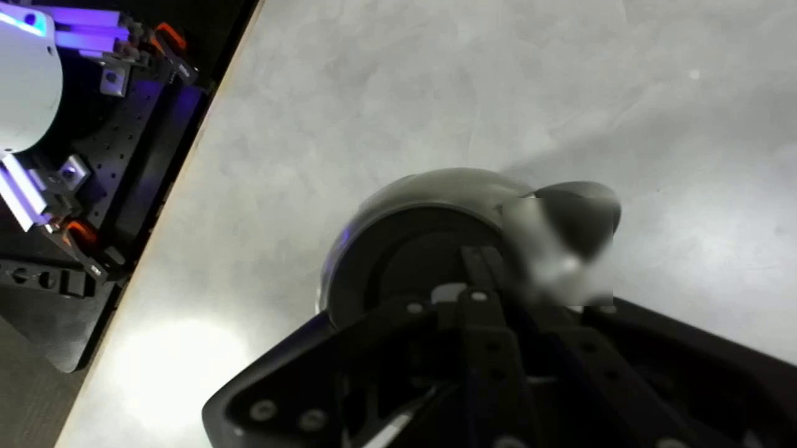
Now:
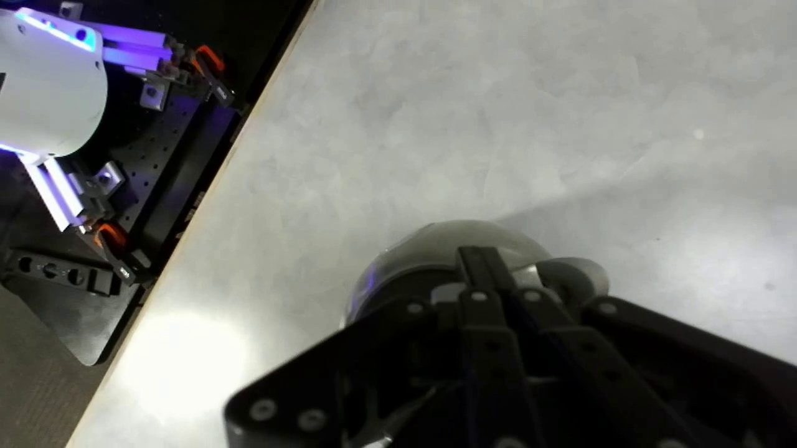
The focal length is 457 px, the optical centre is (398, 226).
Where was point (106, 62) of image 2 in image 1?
[59, 47]
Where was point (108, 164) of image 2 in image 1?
[72, 158]
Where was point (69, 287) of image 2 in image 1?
[41, 292]
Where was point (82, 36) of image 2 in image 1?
[31, 20]
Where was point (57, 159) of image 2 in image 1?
[15, 155]
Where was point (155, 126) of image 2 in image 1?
[118, 114]
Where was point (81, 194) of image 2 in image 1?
[43, 190]
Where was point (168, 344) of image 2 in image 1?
[148, 342]
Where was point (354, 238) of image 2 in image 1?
[335, 214]
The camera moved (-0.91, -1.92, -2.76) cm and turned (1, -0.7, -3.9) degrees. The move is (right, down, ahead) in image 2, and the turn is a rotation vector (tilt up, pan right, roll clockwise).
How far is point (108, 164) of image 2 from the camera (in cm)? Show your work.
Same point in image 1: (72, 158)
Lens distortion: small
Without the rotation = (72, 158) rotated by (-1, 0.7, 3.9) degrees = (86, 145)
Disparity in x = 86 − 108 = -22 px
Pixels from centre = 86 − 398 = -312 px
Depth = (focal length × move right − pixels from centre × move ahead) / disparity = (457 × (-0.91) − (-312) × (-2.76)) / (-22) = (-415.87 − 861.12) / (-22) = -1276.99 / (-22) = 58.0 cm
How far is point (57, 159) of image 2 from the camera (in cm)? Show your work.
Same point in image 1: (15, 155)
Lens distortion: small
Without the rotation = (15, 155) rotated by (-1, 0.7, 3.9) degrees = (31, 138)
Disparity in x = 31 − 57 = -26 px
Pixels from centre = 31 − 398 = -367 px
Depth = (focal length × move right − pixels from centre × move ahead) / disparity = (457 × (-0.91) − (-367) × (-2.76)) / (-26) = (-415.87 − 1012.92) / (-26) = -1428.79 / (-26) = 55.0 cm
